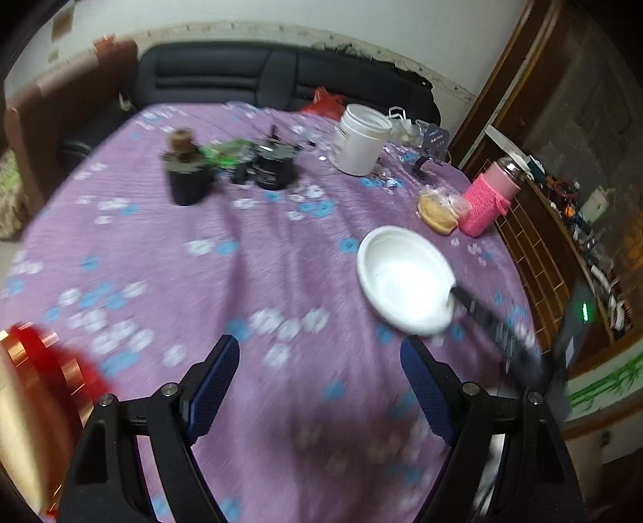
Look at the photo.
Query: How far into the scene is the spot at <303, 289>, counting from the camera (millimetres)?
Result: 258 millimeters
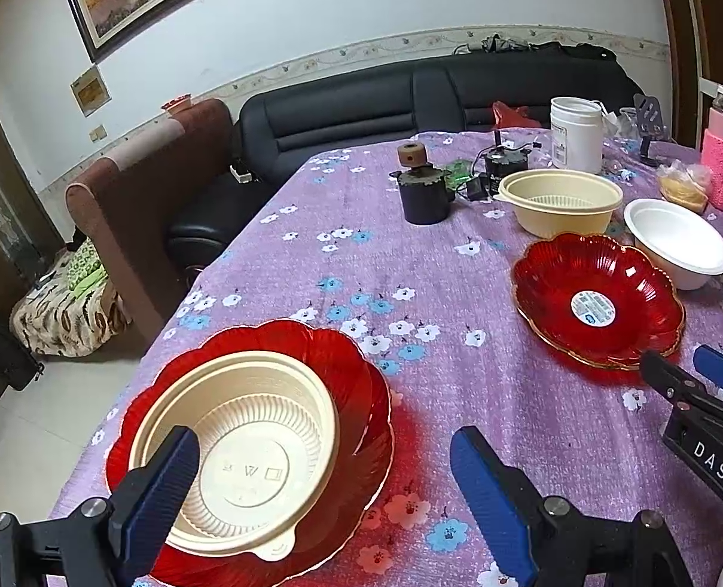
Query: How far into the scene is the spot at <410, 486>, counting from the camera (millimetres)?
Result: 198 millimeters
